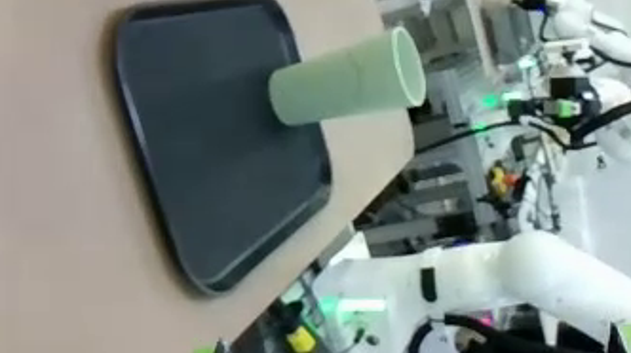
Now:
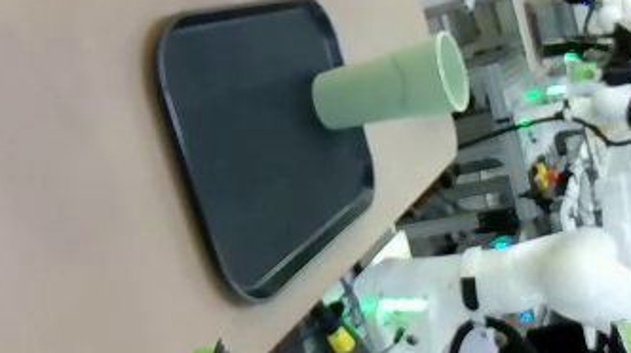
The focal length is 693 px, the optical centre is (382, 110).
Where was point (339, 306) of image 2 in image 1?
[298, 305]
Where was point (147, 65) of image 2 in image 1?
[105, 57]
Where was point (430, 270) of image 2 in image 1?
[389, 270]
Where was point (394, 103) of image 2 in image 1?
[350, 98]
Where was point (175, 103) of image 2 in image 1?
[133, 94]
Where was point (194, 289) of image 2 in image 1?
[153, 281]
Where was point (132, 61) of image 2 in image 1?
[90, 54]
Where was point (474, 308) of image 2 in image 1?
[432, 300]
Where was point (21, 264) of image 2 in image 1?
out of view
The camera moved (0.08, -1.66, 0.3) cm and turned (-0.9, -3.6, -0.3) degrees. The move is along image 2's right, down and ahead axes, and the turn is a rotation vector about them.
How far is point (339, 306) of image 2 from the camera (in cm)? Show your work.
Same point in image 1: (298, 305)
Lens distortion: too large to triangulate
Depth by eye ≈ 94.2 cm
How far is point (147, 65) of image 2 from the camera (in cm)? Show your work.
Same point in image 1: (105, 57)
Lens distortion: too large to triangulate
Depth by eye ≈ 53.5 cm
